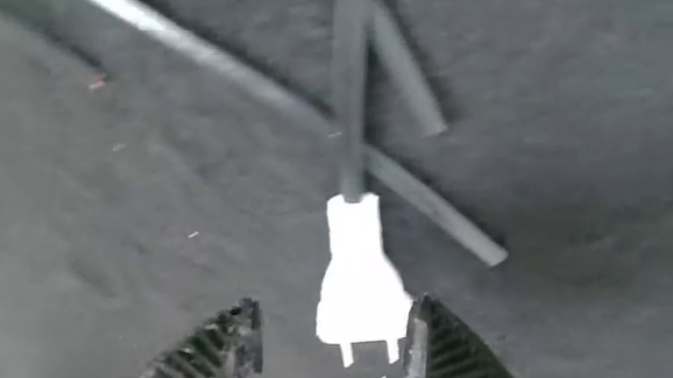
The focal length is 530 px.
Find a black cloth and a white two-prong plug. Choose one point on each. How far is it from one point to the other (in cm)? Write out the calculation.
Black cloth: at (110, 207), depth: about 14.5 cm
White two-prong plug: at (359, 282), depth: about 13.6 cm
Difference across the image: about 7.0 cm
Depth difference = 14.5 - 13.6 = 0.9 cm
Straight-line distance = sqrt(difference across the image^2 + depth difference^2) = sqrt(7.0^2 + 0.9^2) = 7.1 cm
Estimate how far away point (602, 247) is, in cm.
11.6
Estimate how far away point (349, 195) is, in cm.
12.2
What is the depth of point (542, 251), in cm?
12.1
